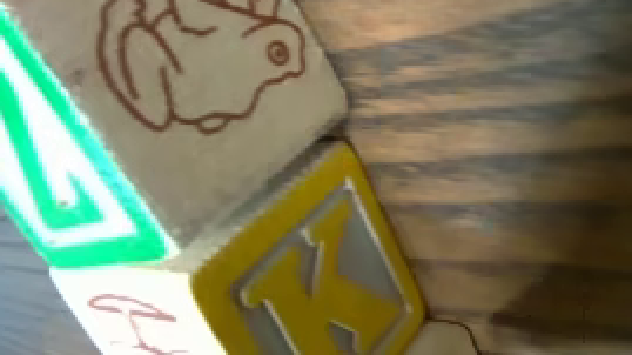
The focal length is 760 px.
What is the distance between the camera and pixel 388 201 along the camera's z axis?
10.2 cm

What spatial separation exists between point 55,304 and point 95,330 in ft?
0.359

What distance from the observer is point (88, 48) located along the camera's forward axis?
0.076m

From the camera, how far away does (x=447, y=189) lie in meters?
0.093

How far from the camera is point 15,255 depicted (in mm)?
202

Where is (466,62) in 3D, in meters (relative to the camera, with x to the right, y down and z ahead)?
(0.016, -0.012, 0.081)

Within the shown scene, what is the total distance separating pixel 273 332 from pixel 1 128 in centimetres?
3.6

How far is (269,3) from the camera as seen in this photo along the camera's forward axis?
8.9 centimetres

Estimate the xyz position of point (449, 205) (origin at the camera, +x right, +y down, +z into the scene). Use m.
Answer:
(0.017, 0.004, 0.095)

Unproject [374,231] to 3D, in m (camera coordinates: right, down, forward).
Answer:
(0.008, 0.007, 0.101)

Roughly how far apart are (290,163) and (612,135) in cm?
4.0

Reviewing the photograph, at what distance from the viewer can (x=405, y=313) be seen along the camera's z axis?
0.105 m

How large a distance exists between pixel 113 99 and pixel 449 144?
0.037 m

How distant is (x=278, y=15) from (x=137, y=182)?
2.6 cm

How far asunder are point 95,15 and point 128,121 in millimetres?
10

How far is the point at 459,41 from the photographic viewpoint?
0.262 ft

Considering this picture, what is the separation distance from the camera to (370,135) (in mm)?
97

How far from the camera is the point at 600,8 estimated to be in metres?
0.067
